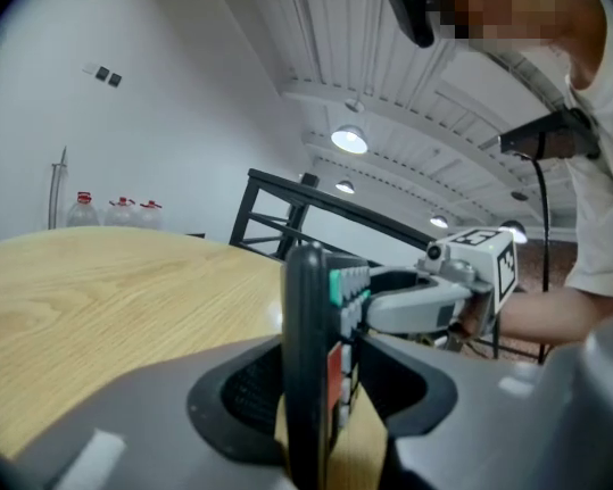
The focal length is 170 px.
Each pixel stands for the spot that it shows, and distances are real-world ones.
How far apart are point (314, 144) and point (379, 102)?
2.320 m

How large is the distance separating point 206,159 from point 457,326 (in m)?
2.480

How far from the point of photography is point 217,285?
0.681 feet

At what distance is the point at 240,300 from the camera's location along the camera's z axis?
0.647 ft

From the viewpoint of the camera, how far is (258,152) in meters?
2.768

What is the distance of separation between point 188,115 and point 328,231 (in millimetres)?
5072

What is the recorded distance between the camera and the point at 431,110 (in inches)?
68.60

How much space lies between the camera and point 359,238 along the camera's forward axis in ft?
18.899

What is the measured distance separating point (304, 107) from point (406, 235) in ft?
12.080

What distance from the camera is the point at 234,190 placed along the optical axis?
263.3 cm

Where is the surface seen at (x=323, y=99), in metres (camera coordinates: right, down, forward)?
(0.226, -2.253, 2.205)

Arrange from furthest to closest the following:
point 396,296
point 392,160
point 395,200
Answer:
point 395,200 > point 392,160 > point 396,296

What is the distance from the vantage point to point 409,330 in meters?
0.114

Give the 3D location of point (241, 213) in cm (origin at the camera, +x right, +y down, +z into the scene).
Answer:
(-33.7, -16.7, 86.6)

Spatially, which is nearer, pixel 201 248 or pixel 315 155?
pixel 201 248

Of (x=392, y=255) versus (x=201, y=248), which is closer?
(x=201, y=248)

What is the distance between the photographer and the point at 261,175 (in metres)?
0.827

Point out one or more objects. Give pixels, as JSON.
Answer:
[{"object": "calculator", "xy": [311, 365]}]
